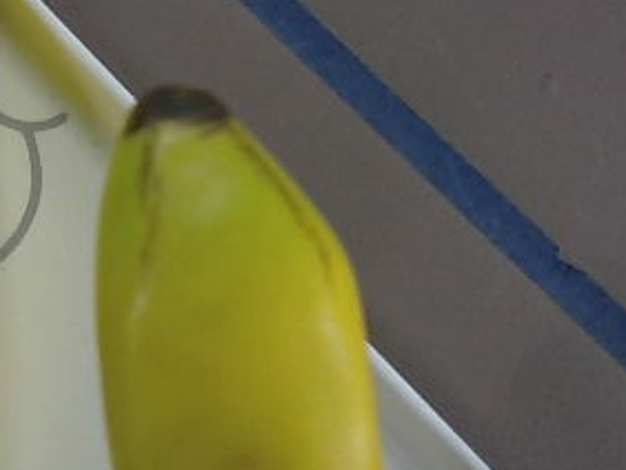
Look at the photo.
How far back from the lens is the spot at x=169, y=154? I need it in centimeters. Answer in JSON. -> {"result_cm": 13.7}
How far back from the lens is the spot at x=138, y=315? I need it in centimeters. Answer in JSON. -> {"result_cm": 13.1}
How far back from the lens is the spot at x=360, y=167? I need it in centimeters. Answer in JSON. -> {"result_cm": 23.5}
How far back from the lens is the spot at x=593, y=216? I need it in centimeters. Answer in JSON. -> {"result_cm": 24.2}
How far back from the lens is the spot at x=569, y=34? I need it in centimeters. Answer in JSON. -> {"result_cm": 24.8}
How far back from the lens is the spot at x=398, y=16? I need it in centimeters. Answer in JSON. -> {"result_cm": 24.2}
